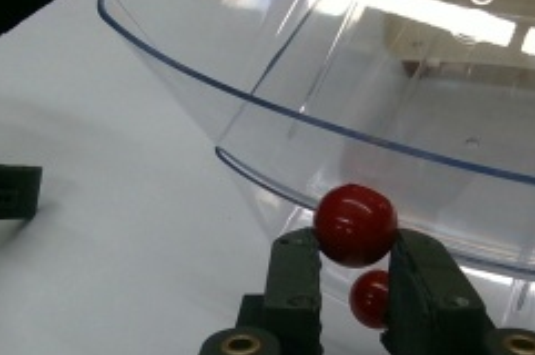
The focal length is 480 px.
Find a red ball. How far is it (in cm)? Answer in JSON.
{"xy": [356, 214], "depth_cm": 10.3}
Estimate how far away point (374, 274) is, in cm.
12.6
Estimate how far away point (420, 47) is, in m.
0.269
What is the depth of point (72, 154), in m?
0.257
